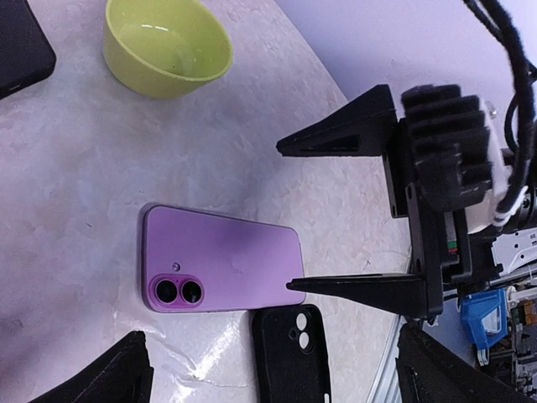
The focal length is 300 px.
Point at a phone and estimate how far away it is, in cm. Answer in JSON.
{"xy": [207, 262], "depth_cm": 20.4}
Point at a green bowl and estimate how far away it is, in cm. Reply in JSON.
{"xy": [166, 46], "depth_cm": 23.0}
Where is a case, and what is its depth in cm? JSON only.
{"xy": [36, 56], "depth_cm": 14.4}
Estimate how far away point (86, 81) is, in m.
0.181
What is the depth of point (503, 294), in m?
0.672
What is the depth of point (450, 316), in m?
0.551
